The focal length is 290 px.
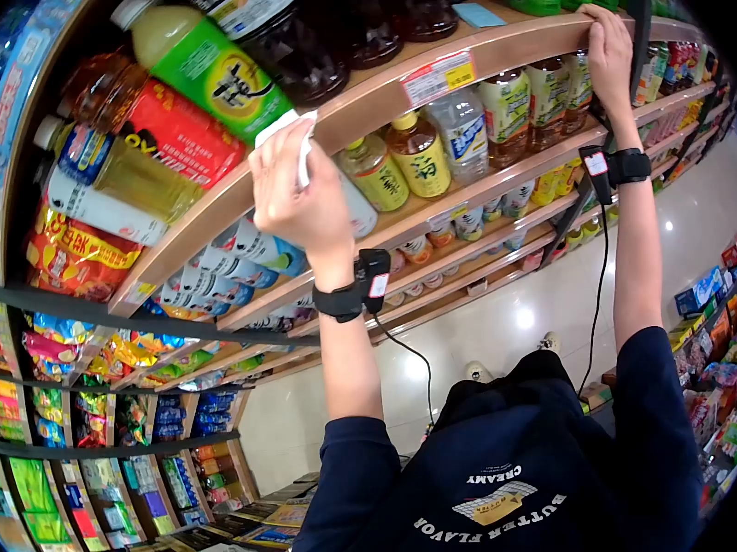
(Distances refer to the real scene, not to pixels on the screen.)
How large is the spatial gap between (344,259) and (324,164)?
86mm

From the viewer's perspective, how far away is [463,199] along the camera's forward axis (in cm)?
40.7

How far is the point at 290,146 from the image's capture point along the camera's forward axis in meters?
0.190

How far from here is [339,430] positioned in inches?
11.13

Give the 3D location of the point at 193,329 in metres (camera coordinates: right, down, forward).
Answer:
(-0.413, 0.128, 0.573)

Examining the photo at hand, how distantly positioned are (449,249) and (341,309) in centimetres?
45.7

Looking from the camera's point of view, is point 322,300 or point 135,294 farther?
point 135,294

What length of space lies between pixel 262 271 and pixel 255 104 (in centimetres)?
31.3

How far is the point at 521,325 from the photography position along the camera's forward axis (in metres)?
1.930

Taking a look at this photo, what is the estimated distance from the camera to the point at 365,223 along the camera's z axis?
430 millimetres

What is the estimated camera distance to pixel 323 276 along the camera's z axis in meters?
0.256

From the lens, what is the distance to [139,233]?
9.77 inches

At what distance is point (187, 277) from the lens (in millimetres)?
375

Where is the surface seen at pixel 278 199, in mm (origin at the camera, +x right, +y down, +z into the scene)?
(-62, -54, 185)

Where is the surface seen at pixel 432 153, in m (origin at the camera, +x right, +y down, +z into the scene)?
(0.082, -0.153, 0.327)

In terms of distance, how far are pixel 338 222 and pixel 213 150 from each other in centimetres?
13.8

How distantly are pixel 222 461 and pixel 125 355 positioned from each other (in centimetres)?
126.5

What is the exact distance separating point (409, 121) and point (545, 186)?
413 mm

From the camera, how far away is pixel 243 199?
239 millimetres
